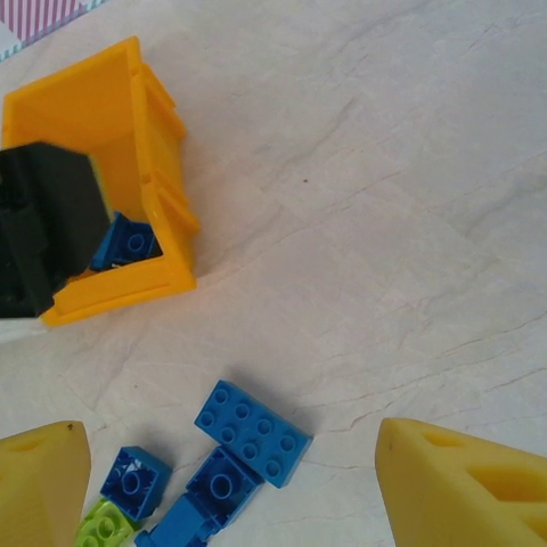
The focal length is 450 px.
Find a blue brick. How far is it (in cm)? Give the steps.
Position in the image: (225, 484)
Endpoints: (199, 469), (244, 506)
Size in pixels = √((244 − 199)² + (506 − 469)²) = 58 px
Physical size ≈ 3.3 cm
Distance from the camera = focal length × physical size ÷ size in pixels = 450 × 3.3 ÷ 58 = 25.6 cm
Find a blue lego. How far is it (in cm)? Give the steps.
Position in the image: (263, 439)
Endpoints: (205, 402), (297, 464)
Size in pixels = √((297 − 205)² + (464 − 402)²) = 111 px
Physical size ≈ 6.5 cm
Distance from the camera = focal length × physical size ÷ size in pixels = 450 × 6.5 ÷ 111 = 26.4 cm
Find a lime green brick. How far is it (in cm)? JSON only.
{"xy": [106, 527], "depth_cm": 28.5}
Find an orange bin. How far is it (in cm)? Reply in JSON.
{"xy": [106, 108], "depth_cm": 36.4}
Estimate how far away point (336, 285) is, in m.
0.289
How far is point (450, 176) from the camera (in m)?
0.283
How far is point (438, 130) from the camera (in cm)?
29.5
